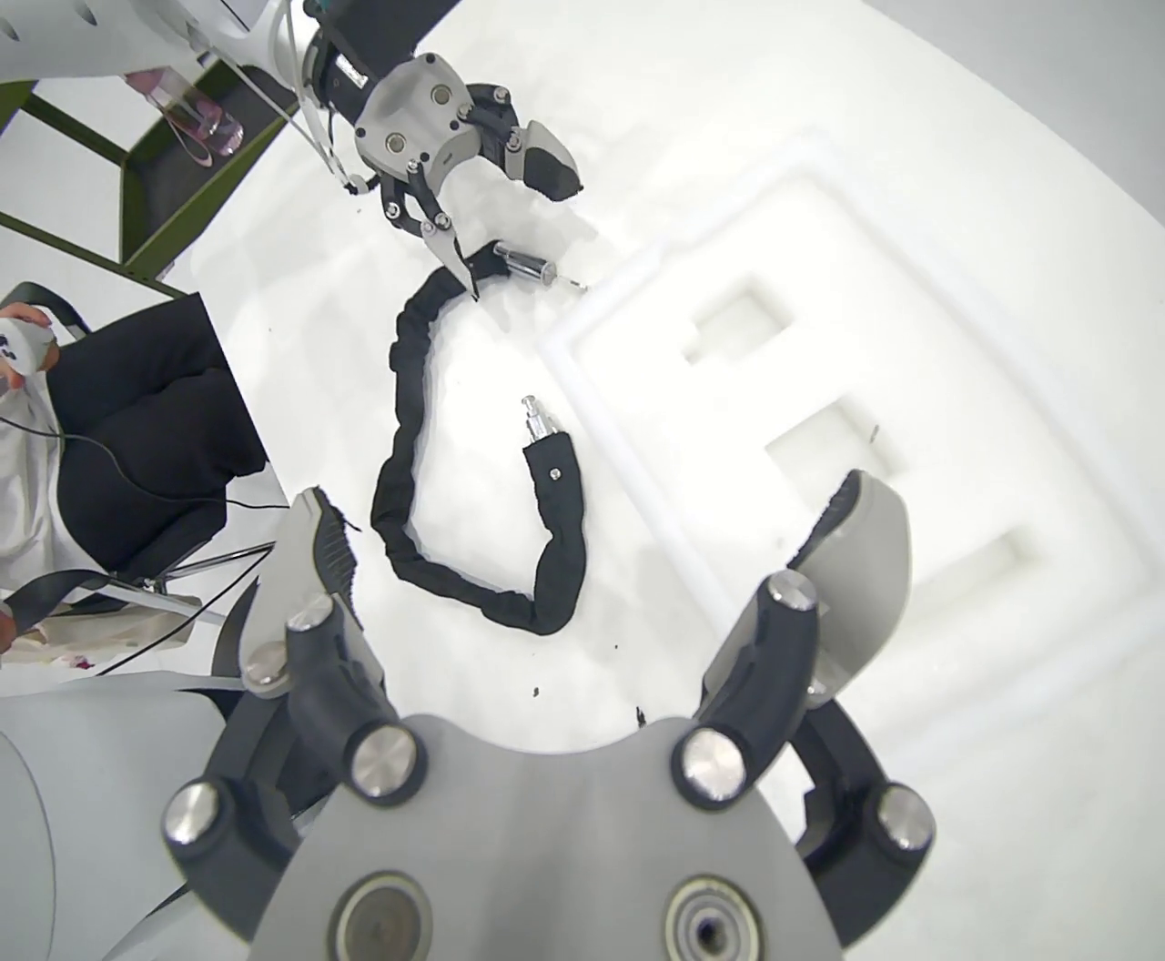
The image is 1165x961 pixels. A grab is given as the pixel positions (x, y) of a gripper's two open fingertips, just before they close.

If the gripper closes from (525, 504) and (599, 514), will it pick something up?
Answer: Yes

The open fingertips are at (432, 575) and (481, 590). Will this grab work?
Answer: No

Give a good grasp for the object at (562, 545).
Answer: [[428, 595], [438, 551]]

